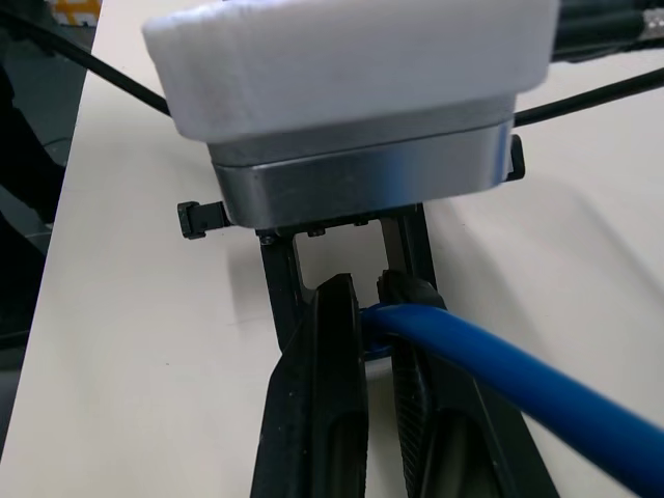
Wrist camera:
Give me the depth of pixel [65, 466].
5.2 inches
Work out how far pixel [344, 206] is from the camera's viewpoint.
2.6 inches
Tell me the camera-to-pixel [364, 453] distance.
2.4 inches
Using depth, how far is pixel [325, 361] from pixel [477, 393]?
0.9 inches
